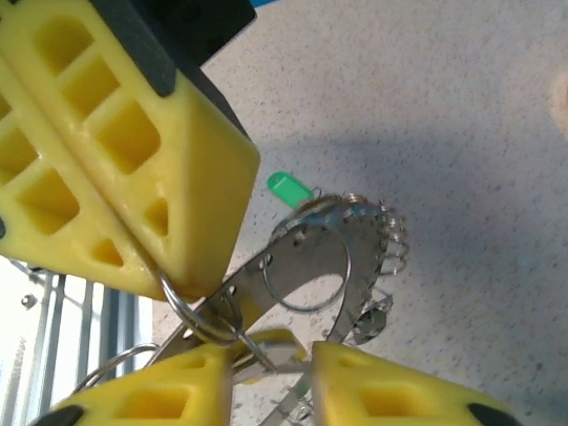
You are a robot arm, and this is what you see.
Input: What's the camera's distance to the spot at [355, 55]? Roughly is fine. Tell me briefly.
Output: The distance between the lens and the spot at [355, 55] is 464 mm.
Input: What's the camera's distance to the spot at [0, 171]? Roughly is fine. Tell me briefly.
Output: The distance between the lens and the spot at [0, 171] is 81 mm.
Input: What's the camera's distance to the spot at [456, 389]? Roughly is fine. Tell me briefly.
Output: The distance between the lens and the spot at [456, 389] is 69 mm.
Input: What's the camera's distance to the spot at [108, 299]? Roughly is fine. Tell me briefly.
Output: The distance between the lens and the spot at [108, 299] is 351 mm.
Input: What's the camera's distance to the spot at [425, 172]? Roughly is fine. Tell me briefly.
Output: The distance between the lens and the spot at [425, 172] is 354 mm.
Input: What's the camera's distance to the spot at [312, 163]? Roughly is fine. Tell me briefly.
Output: The distance between the lens and the spot at [312, 163] is 387 mm.
Input: What's the camera depth reading for the spot at [517, 71]? Roughly is fine. Tell me briefly.
Output: The range from the camera to the spot at [517, 71] is 397 mm.
Input: how far between the spot at [456, 389] and the spot at [425, 172]
Roughly is fine. Tell me briefly.
Output: The distance separating the spot at [456, 389] and the spot at [425, 172] is roughly 305 mm.
